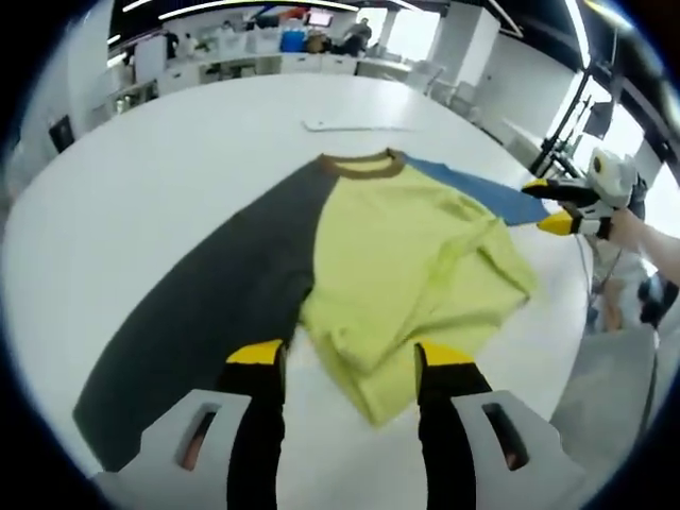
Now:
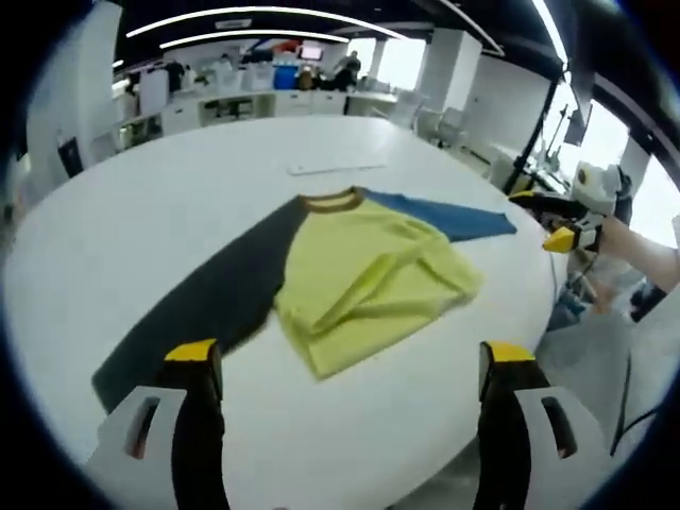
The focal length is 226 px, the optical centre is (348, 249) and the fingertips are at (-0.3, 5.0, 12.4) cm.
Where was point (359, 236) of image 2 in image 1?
[405, 213]
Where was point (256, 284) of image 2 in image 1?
[278, 280]
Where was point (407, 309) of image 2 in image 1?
[475, 317]
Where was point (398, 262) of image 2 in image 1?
[458, 252]
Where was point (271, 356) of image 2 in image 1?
[308, 396]
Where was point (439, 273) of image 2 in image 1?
[502, 267]
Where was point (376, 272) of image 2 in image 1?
[441, 267]
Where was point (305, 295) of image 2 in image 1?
[352, 306]
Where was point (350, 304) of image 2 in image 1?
[419, 315]
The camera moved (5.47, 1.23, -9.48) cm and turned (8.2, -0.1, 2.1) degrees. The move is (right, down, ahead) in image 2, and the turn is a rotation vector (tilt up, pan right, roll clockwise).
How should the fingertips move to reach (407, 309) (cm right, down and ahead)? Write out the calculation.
Same point in image 1: (475, 317)
Lens distortion: too large to triangulate
Estimated depth ≈ 27.3 cm
Right of the camera ≈ 7.4 cm
Down from the camera ≈ 7.7 cm
From the fingertips = (right, down, depth) − fingertips = (7.4, 7.7, 27.3) − (-0.3, 5.0, 12.4) = (7.7, 2.7, 14.9) cm
Between the fingers? no
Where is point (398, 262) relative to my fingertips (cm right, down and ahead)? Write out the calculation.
Same point in image 1: (458, 252)
Lens distortion: too large to triangulate
Estimated depth ≈ 33.0 cm
Right of the camera = (x − centre x) × depth / focal length = (398 − 348) × 33.0 / 226 = 7.3 cm
Down from the camera = (y − centre y) × depth / focal length = (262 − 249) × 33.0 / 226 = 1.9 cm
From the fingertips = (right, down, depth) − fingertips = (7.3, 1.9, 33.0) − (-0.3, 5.0, 12.4) = (7.6, -3.1, 20.6) cm
Between the fingers? no
